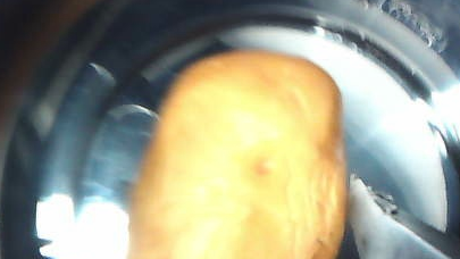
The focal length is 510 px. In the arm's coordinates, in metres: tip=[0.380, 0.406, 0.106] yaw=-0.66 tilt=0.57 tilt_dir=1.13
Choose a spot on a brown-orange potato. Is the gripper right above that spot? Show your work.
Brown-orange potato: at (242, 195)
Where the gripper would land: (176, 201)
Gap right in the image: about 0.017 m
Gap up in the image: about 0.002 m
Image right, in the arm's axes = (cos(yaw), sin(yaw)) = (cos(-0.66), sin(-0.66)) = (0.790, -0.613)
Image up, in the arm's axes = (-sin(yaw), cos(yaw)) = (0.613, 0.790)
Move = gap right * image right + gap up * image up = 0.017 * (0.790, -0.613) + 0.002 * (0.613, 0.790) = (0.015, -0.009) m
New position = tip + move = (0.380, 0.406) + (0.015, -0.009) = (0.395, 0.397) m
Length of the move = sqrt(0.015^2 + (-0.009)^2) = 0.017 m
Lined up (within 0.02 m)? 0.017 < 0.02, so yes
